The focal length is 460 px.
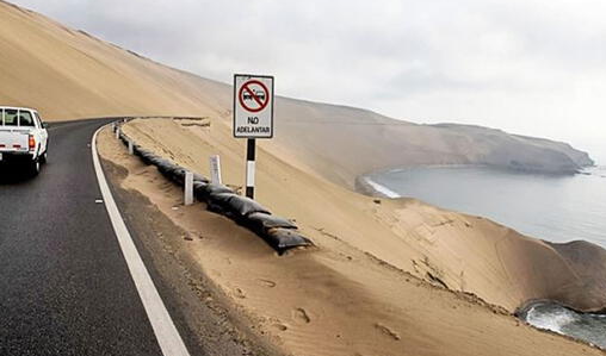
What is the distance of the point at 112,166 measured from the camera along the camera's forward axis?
1520 centimetres

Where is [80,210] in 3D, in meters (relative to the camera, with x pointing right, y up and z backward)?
(-4.07, -0.59, -8.21)

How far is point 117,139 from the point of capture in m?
26.0

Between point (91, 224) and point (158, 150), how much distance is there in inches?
682

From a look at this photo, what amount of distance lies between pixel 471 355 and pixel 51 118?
53.3 metres

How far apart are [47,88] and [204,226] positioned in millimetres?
56235

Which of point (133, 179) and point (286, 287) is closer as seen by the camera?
point (286, 287)

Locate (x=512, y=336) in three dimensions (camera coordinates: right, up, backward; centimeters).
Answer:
(222, -169, -501)

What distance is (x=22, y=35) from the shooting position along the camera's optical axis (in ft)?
233

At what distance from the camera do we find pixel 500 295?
34.5m

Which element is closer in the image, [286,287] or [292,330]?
[292,330]

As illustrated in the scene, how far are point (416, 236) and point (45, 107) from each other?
41630 millimetres

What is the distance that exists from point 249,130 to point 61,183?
17.3 feet

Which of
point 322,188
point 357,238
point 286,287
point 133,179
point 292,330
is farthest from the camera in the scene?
point 322,188

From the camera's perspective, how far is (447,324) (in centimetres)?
496

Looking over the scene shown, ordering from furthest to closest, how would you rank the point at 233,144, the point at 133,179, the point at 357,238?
the point at 233,144 → the point at 357,238 → the point at 133,179

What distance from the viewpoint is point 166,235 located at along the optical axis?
7288 millimetres

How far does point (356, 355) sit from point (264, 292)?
164cm

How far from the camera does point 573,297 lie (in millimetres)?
36271

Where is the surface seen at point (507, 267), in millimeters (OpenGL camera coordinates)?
(16773, -7381, -38847)

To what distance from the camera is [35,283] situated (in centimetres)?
466

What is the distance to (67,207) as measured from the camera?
8314 millimetres

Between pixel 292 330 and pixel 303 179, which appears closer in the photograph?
pixel 292 330
